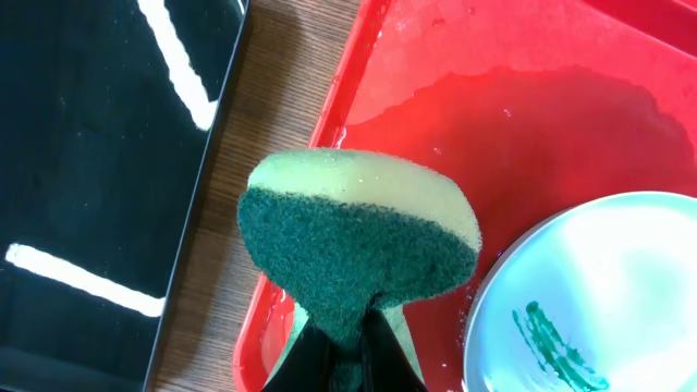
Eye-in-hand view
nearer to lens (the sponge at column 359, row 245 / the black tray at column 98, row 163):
The sponge
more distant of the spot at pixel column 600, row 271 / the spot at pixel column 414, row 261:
The spot at pixel column 600, row 271
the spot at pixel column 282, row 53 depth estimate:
0.187 m
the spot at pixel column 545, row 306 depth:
0.214 m
